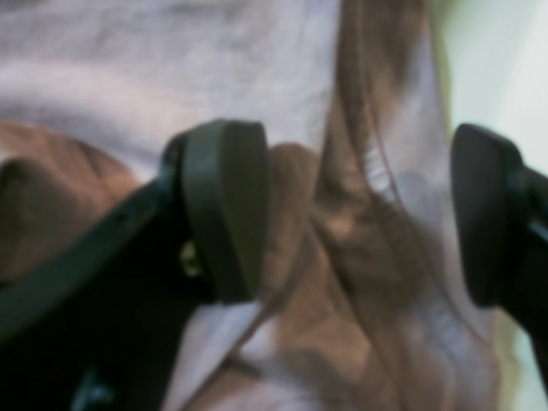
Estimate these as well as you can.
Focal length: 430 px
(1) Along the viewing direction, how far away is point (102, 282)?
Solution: 72 mm
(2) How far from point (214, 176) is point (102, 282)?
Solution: 25 mm
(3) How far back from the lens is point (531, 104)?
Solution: 112 mm
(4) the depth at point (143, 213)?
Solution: 84 mm
